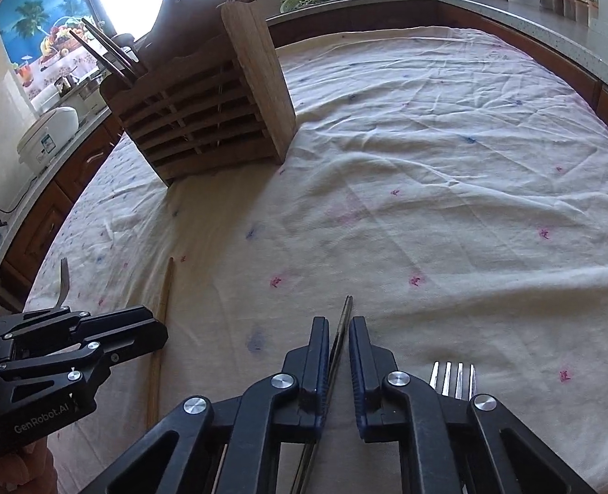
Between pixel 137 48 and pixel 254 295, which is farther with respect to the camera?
pixel 137 48

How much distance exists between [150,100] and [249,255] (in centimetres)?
16.0

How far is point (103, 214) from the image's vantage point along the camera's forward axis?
30.5 centimetres

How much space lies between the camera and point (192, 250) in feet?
0.645

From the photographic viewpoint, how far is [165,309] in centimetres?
17.1

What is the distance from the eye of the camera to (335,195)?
0.596ft

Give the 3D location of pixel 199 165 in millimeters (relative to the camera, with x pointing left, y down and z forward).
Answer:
(98, -76, 246)

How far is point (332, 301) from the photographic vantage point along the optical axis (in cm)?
13.9

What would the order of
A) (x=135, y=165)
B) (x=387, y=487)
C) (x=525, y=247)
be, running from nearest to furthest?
(x=387, y=487) < (x=525, y=247) < (x=135, y=165)

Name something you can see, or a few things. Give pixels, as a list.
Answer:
- rice cooker [47,134]
- metal chopstick [346,313]

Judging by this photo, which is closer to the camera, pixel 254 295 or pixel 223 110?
pixel 254 295

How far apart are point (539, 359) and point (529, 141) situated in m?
0.166

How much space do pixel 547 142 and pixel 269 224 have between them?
22.3cm

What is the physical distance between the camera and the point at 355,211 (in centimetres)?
16.8

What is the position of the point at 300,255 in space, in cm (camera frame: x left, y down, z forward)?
(0.2, 0.5, 16.2)

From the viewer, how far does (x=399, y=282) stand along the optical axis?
0.434 ft

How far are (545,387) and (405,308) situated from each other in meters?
0.078

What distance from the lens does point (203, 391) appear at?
0.426 ft
